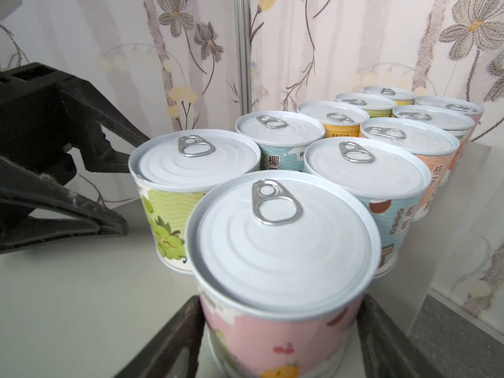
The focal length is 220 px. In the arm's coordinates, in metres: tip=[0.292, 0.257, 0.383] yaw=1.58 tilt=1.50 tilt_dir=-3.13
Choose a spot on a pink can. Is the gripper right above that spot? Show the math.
Pink can: at (280, 239)
Spot straight below the gripper: (277, 308)
Error right in the picture ~ -0.001 m
Error up in the picture ~ 0.003 m
Picture right, in the arm's axes = (cos(yaw), sin(yaw)) = (cos(1.58), sin(1.58)) = (-0.009, 1.000)
Picture up, in the arm's axes = (-sin(yaw), cos(yaw)) = (-1.000, -0.009)
Move = error right * picture right + error up * picture up = -0.001 * (-0.009, 1.000) + 0.003 * (-1.000, -0.009) = (-0.003, -0.001) m
Target = tip + move = (0.292, 0.257) + (-0.003, -0.001) = (0.289, 0.256) m
Length of the move = sqrt((-0.003)**2 + (-0.001)**2) = 0.003 m
Lined up (within 0.02 m)? 0.003 < 0.02, so yes
